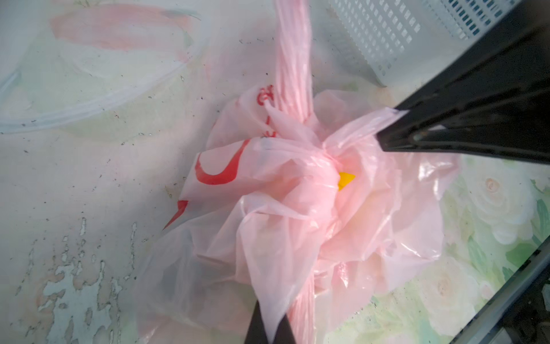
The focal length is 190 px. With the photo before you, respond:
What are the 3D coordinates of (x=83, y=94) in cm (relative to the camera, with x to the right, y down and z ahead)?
(-21.3, -9.8, 22.1)

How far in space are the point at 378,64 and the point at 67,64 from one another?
42.1cm

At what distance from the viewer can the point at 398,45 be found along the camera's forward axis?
10.52 inches

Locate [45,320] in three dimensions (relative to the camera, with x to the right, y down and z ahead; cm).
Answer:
(-19.5, 11.0, 16.6)

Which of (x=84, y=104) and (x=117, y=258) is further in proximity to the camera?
(x=84, y=104)

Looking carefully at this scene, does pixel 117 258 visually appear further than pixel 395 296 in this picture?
No

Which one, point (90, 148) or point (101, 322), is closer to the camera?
point (101, 322)

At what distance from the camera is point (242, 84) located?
267 millimetres

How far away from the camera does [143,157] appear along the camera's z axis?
21.6cm

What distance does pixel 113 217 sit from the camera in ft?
0.647

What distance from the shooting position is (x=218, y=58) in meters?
0.269

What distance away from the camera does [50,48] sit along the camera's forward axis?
0.228 m

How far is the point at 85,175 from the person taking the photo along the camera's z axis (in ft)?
0.662

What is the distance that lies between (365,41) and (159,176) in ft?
1.181

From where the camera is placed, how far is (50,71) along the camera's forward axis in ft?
0.724

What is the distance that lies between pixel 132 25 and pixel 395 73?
1.230 ft

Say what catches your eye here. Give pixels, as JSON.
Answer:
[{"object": "fruit", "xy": [345, 179]}]

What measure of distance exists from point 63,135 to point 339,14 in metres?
0.431
